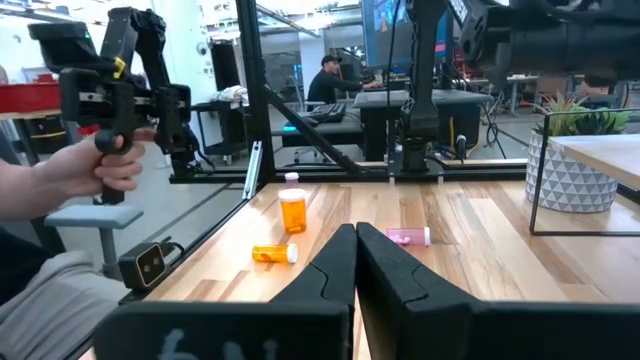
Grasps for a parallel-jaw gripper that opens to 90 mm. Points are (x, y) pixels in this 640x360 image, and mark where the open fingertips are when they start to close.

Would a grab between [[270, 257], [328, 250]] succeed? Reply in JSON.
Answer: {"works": false, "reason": "finger_hits_object"}

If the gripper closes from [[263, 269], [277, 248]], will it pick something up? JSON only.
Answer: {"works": true}

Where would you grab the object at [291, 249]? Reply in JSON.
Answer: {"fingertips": [[245, 260], [303, 254]]}

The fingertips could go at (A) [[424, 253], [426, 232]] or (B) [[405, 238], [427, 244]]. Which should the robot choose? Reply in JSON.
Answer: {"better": "A", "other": "too_narrow"}

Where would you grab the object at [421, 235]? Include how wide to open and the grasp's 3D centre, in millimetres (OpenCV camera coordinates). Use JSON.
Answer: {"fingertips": [[386, 238], [433, 241]], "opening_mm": 68, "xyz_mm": [125, 90, 490]}

